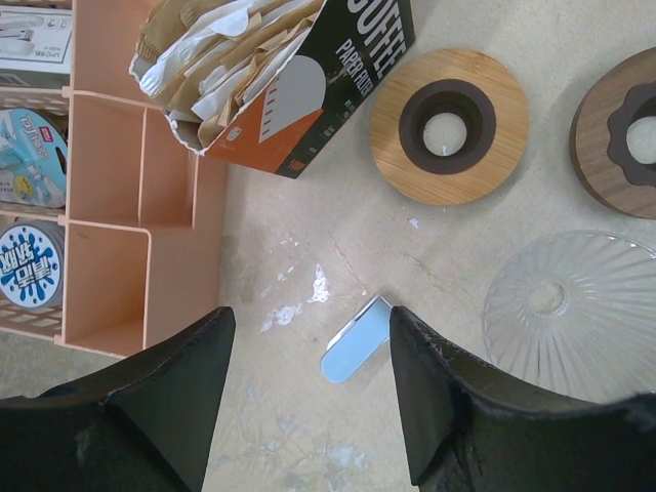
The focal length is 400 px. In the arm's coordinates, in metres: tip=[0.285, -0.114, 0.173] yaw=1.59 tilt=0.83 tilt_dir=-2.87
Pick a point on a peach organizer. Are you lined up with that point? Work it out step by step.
Peach organizer: at (141, 219)
Spot straight below the gripper: (375, 275)
Gap right in the picture ≈ -0.149 m
Gap up in the picture ≈ 0.041 m
Picture right, in the arm's axes = (cos(yaw), sin(yaw)) = (cos(1.59), sin(1.59)) = (-0.019, 1.000)
Picture up, in the arm's axes = (-sin(yaw), cos(yaw)) = (-1.000, -0.019)
Move = gap right · picture right + gap up · picture up = -0.149 · (-0.019, 1.000) + 0.041 · (-1.000, -0.019) = (-0.038, -0.150) m
New position = tip + move = (0.285, -0.114) + (-0.038, -0.150) = (0.247, -0.264) m
Distance to move = √((-0.038)² + (-0.150)²) = 0.155 m
Lined up (within 0.02 m)? 0.155 ≥ 0.02, so no
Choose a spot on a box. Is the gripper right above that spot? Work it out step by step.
Box: at (35, 35)
Spot straight below the gripper: (375, 275)
Gap right in the picture ≈ -0.244 m
Gap up in the picture ≈ 0.179 m
Picture right, in the arm's axes = (cos(yaw), sin(yaw)) = (cos(1.59), sin(1.59)) = (-0.019, 1.000)
Picture up, in the arm's axes = (-sin(yaw), cos(yaw)) = (-1.000, -0.019)
Move = gap right · picture right + gap up · picture up = -0.244 · (-0.019, 1.000) + 0.179 · (-1.000, -0.019) = (-0.174, -0.247) m
New position = tip + move = (0.285, -0.114) + (-0.174, -0.247) = (0.111, -0.361) m
Distance to move = √((-0.174)² + (-0.247)²) = 0.302 m
Lined up (within 0.02 m)? 0.302 ≥ 0.02, so no
